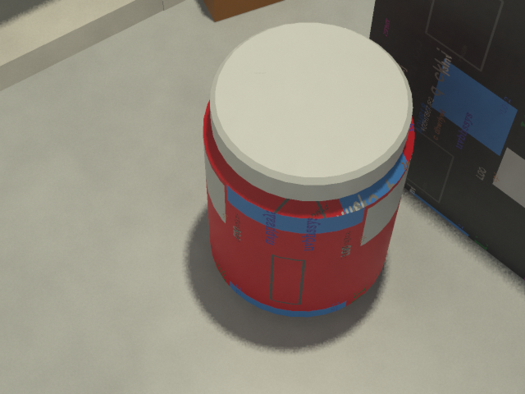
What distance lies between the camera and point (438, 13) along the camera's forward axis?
382 mm

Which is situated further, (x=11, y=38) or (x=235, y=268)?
(x=11, y=38)

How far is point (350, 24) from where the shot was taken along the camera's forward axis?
0.539 m

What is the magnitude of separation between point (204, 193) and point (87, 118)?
0.075 meters

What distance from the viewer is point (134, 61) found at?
0.524 meters

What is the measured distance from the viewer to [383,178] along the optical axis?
14.65 inches

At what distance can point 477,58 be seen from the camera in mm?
382

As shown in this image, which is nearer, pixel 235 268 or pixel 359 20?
pixel 235 268

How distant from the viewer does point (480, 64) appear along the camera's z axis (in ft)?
1.256

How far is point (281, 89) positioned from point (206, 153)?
0.129 feet

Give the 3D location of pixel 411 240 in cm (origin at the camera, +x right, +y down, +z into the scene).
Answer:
(7.1, 2.1, 46.9)

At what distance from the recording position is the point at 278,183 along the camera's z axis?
0.357m

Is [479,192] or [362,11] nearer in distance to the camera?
[479,192]

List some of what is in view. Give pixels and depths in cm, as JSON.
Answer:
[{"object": "jar", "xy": [305, 166], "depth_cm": 35.5}]

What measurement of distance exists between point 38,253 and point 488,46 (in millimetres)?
226

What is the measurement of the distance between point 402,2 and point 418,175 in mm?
101

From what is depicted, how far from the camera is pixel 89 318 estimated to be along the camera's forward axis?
1.465 ft

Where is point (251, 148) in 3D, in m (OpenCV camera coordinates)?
(-0.004, -0.018, 0.359)
